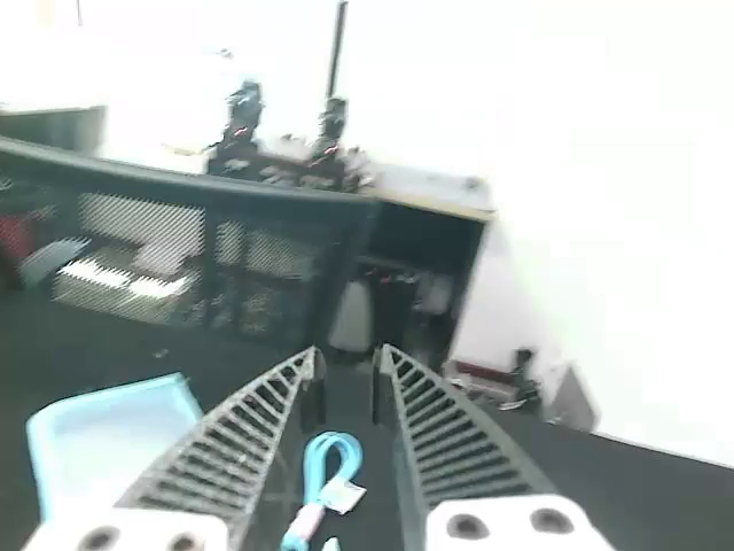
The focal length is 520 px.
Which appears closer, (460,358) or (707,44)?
(707,44)

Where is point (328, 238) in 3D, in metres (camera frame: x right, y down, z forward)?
(-0.036, -0.034, 0.589)

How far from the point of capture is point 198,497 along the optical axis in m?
0.082

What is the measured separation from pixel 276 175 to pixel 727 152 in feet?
3.428

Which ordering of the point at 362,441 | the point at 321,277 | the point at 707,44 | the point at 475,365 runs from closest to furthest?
the point at 362,441 → the point at 321,277 → the point at 707,44 → the point at 475,365

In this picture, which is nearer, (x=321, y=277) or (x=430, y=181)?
(x=321, y=277)

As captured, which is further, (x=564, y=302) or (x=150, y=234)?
(x=564, y=302)

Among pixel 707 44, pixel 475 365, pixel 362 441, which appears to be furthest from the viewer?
pixel 475 365

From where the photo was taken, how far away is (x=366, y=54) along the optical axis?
4.718ft

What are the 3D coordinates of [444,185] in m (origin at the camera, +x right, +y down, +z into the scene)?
(0.233, -0.230, 1.438)

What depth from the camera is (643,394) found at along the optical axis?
4.485ft

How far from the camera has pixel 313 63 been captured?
148.6 cm

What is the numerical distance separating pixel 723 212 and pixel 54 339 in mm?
1355

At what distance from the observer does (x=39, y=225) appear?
23.51 inches

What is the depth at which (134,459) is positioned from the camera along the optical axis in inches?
16.07

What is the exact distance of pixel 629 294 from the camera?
4.490ft

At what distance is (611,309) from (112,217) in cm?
126.8

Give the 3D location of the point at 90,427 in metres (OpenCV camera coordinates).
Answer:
(-0.222, 0.131, 0.430)

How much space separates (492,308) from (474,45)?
29.51 inches

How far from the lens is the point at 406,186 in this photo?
1365 millimetres

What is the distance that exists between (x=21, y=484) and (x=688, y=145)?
1.409m

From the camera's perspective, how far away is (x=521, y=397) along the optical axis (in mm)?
1507

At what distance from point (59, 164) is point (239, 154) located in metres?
0.754
